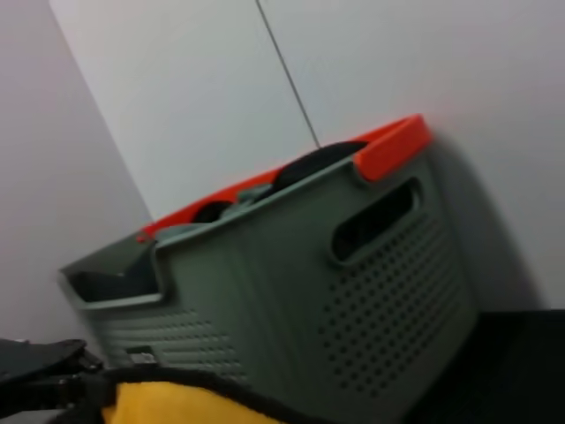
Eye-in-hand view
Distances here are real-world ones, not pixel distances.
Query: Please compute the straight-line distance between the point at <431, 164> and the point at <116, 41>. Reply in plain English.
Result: It's about 49.8 centimeters.
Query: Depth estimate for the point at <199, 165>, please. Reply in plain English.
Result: About 76.3 centimeters from the camera.
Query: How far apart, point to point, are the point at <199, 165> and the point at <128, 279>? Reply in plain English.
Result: 28.3 centimeters
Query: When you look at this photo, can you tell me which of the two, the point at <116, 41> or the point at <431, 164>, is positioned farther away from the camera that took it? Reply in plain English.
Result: That's the point at <116, 41>.
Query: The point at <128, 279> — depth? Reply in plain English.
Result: The depth is 51.4 centimeters.
